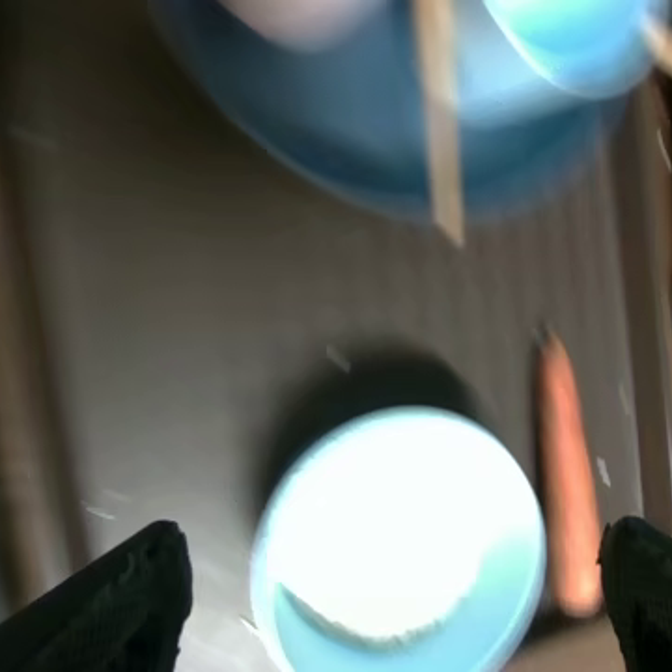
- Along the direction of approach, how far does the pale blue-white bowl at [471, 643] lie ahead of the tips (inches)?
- Approximately 4.9 inches
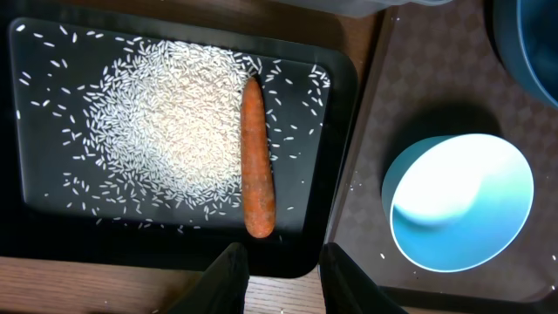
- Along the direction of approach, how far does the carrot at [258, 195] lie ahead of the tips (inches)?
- Approximately 4.8 inches
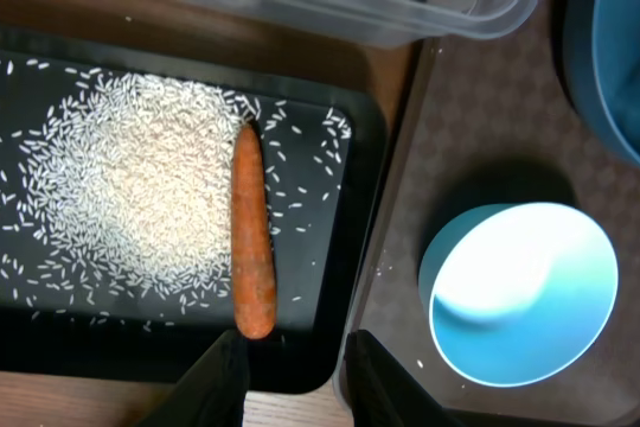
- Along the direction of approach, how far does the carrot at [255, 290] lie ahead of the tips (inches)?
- Approximately 4.7 inches
